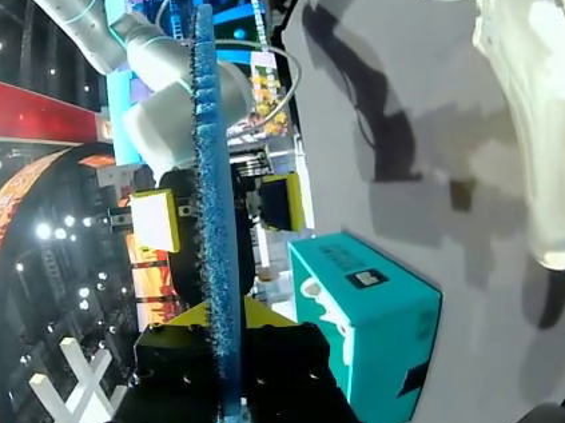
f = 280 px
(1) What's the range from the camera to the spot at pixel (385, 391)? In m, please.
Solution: The estimated depth of the spot at pixel (385, 391) from the camera is 0.345 m.
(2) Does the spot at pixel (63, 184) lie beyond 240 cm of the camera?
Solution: Yes
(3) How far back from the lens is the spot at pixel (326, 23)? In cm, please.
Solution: The spot at pixel (326, 23) is at a depth of 50.1 cm.
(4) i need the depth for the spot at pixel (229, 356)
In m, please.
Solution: From the viewpoint of this photo, the spot at pixel (229, 356) is 0.072 m away.
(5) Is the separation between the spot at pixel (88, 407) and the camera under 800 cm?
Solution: Yes
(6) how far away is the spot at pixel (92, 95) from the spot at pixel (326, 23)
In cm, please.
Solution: The spot at pixel (326, 23) and the spot at pixel (92, 95) are 700.2 cm apart.
